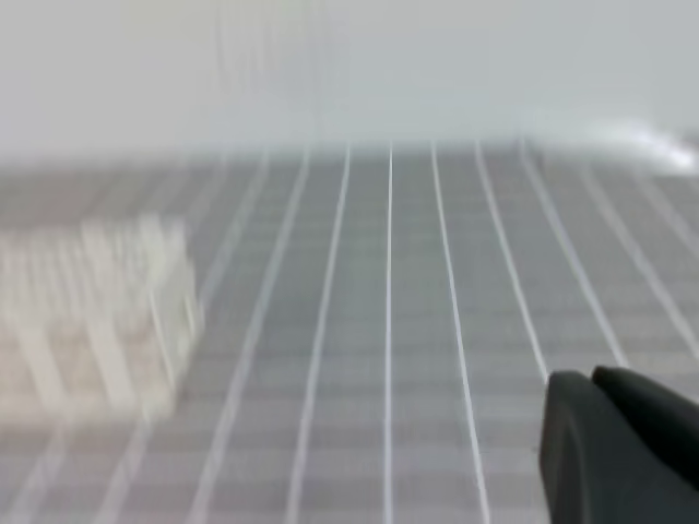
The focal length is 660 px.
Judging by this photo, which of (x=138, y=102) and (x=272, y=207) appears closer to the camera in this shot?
(x=272, y=207)

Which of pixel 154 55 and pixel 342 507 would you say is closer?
pixel 342 507

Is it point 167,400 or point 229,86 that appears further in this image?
point 229,86

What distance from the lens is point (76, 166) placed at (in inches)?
32.00

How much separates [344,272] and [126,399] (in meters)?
0.193

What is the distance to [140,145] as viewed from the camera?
0.790m

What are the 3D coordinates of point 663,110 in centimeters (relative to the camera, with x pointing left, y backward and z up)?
(-34.4, -70.7, 17.9)

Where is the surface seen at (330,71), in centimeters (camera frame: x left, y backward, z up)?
(0.8, -72.2, 22.6)

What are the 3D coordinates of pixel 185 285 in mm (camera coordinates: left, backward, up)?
(99, -432, -4)

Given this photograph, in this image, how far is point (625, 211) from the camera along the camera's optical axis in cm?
54.5

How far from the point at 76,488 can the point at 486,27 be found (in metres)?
0.573

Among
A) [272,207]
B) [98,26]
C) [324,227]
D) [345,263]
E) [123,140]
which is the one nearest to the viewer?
[345,263]

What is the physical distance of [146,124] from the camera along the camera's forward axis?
2.547ft

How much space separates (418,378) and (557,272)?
0.150m

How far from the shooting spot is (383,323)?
1.484ft

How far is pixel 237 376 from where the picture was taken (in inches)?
16.72

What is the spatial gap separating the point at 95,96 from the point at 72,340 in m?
0.471

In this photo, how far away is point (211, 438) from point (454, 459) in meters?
0.137

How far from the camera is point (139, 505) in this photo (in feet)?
1.125

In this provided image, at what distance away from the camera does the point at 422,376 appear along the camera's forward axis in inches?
15.69

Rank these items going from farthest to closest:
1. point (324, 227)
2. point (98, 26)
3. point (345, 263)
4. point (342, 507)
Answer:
point (98, 26)
point (324, 227)
point (345, 263)
point (342, 507)

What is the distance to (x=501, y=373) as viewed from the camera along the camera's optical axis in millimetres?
390

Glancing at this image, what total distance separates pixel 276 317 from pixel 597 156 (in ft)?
1.228
